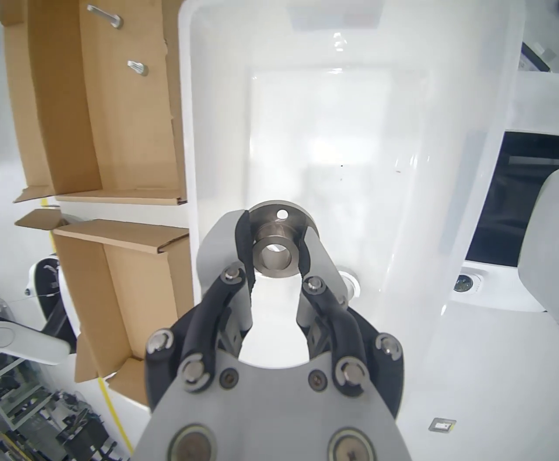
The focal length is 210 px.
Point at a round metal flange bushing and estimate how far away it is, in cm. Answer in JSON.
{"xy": [278, 223], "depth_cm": 12.7}
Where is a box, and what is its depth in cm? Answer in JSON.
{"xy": [127, 274], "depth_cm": 35.7}
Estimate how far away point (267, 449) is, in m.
0.04
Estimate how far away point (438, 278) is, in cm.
21.6
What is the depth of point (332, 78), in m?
0.19
